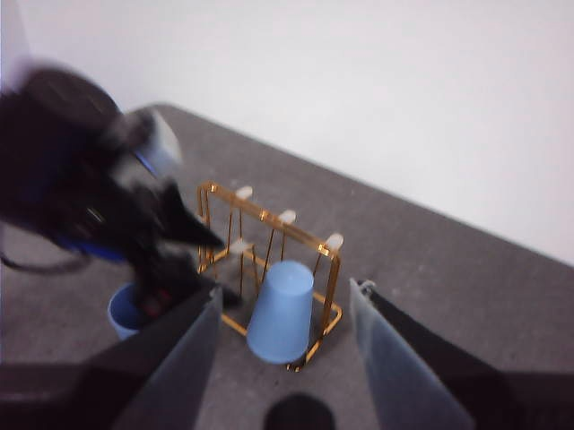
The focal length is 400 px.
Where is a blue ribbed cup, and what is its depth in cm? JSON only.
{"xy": [280, 324], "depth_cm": 46.6}
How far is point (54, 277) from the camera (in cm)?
61.4
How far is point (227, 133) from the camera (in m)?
1.019
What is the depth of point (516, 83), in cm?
65.7
